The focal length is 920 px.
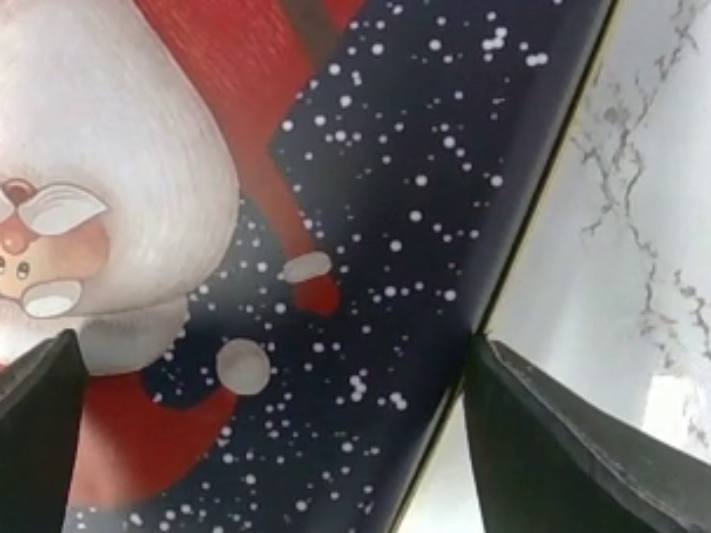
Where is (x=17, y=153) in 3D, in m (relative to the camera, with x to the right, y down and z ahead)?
(-0.056, -0.019, 0.147)

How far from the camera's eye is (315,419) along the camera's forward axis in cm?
14.3

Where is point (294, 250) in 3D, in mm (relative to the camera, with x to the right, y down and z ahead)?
(-10, -3, 141)

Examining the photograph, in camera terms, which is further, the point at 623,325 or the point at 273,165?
the point at 623,325

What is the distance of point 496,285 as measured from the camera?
15.2 centimetres

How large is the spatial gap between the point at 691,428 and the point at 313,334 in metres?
0.093

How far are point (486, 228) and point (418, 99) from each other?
0.022m

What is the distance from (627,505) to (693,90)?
12.5 cm

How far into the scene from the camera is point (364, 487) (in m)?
0.143

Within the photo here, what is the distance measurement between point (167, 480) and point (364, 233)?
0.170 ft

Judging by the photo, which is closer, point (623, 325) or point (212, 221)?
point (212, 221)

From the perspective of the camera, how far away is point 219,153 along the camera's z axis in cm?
14.1

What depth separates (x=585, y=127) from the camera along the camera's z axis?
0.192 meters

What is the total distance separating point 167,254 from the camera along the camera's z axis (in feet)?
0.474

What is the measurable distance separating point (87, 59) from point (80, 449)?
6.4 centimetres

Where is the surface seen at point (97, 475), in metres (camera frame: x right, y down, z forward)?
(-0.043, 0.035, 0.150)

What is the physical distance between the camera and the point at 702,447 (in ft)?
0.635

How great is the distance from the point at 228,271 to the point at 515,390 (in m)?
0.048

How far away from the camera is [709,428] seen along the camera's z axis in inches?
7.60

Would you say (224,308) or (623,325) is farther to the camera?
(623,325)

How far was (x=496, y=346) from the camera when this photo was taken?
14.2 centimetres
